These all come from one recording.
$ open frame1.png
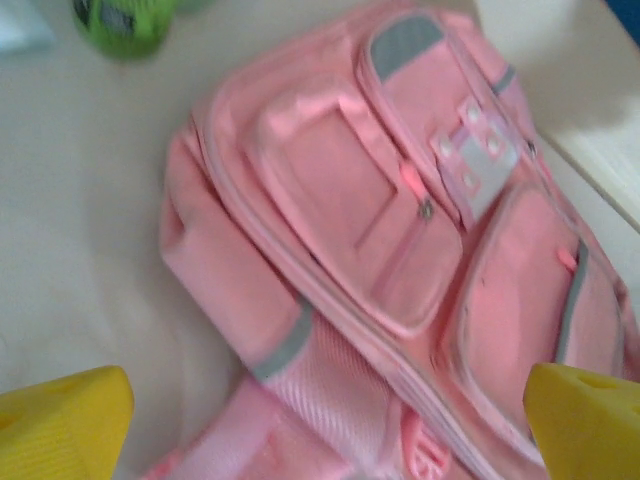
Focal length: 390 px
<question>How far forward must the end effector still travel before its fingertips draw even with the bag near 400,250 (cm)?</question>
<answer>Around 15.1 cm.</answer>
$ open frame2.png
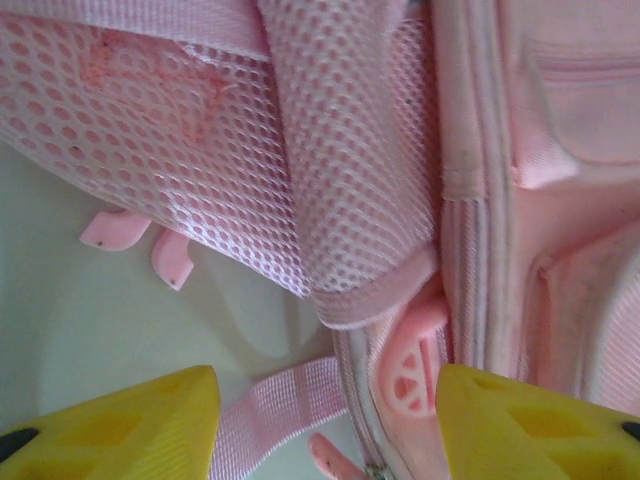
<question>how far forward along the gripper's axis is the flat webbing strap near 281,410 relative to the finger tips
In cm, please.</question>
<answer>Around 2.9 cm.</answer>
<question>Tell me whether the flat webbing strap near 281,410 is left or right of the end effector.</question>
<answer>Left.</answer>
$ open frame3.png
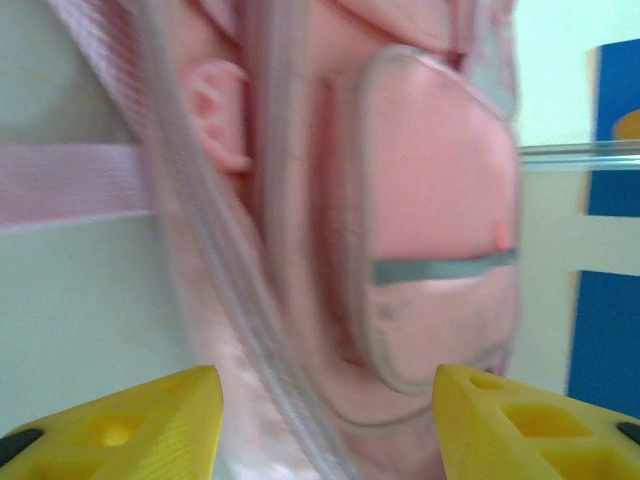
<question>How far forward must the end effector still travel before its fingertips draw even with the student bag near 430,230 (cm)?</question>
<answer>Around 10.1 cm.</answer>
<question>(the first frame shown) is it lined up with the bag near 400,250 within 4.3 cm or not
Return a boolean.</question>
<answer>False</answer>
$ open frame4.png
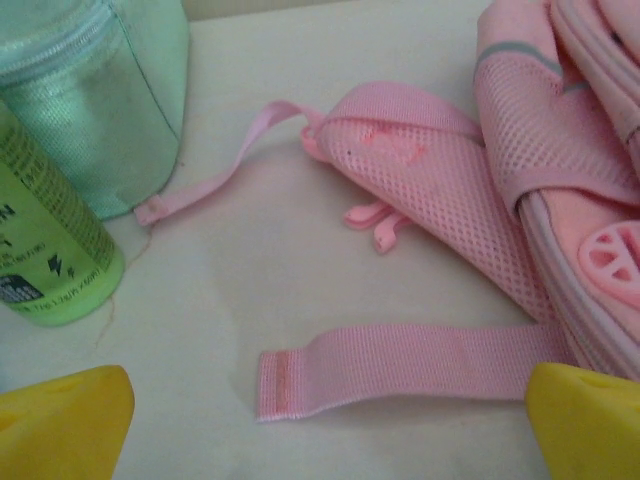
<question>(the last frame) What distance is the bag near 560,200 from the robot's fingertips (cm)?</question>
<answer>Around 10.5 cm.</answer>
